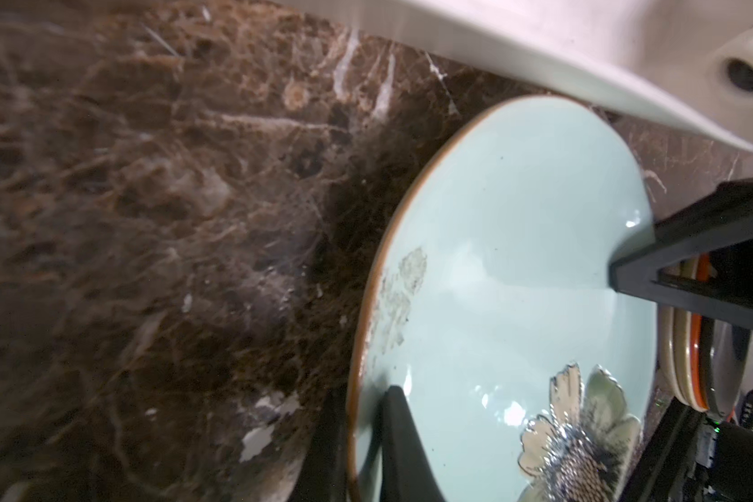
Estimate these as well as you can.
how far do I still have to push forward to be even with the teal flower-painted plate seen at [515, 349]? 3.8 cm
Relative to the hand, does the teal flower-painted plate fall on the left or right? Right
